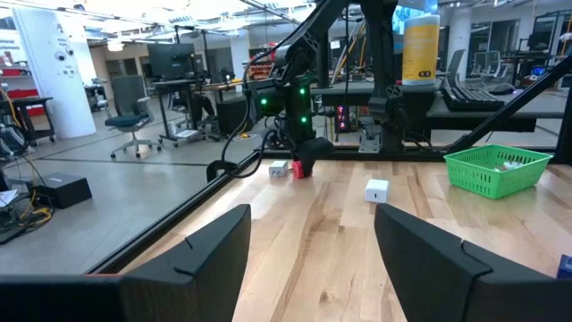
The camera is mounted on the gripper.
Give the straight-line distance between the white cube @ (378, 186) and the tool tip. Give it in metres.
0.440 metres

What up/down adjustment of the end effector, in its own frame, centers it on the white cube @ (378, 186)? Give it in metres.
down: 0.161 metres

